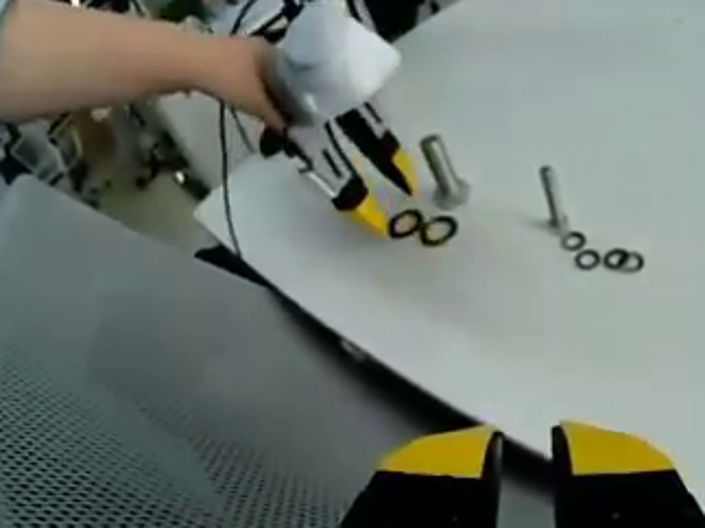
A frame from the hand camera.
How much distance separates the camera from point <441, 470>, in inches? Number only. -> 3
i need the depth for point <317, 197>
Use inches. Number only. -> 21
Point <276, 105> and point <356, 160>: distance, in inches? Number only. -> 9
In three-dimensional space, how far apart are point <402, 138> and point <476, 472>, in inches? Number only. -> 19
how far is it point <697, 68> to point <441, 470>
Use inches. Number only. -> 21
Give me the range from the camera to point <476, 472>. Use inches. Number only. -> 3
